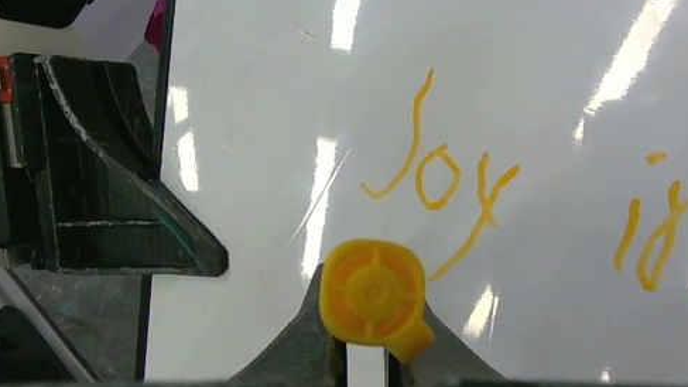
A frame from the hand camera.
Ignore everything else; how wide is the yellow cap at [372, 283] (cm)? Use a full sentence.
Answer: The physical width of the yellow cap at [372, 283] comes out to 1.5 cm.
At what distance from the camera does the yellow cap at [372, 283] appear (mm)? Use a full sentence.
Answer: The distance from the camera to the yellow cap at [372, 283] is 79 mm.
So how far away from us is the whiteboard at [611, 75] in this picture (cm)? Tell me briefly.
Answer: The whiteboard at [611, 75] sits 17.8 cm from the camera.
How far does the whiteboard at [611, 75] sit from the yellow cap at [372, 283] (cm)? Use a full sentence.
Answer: The real-world distance between the yellow cap at [372, 283] and the whiteboard at [611, 75] is approximately 13.7 cm.
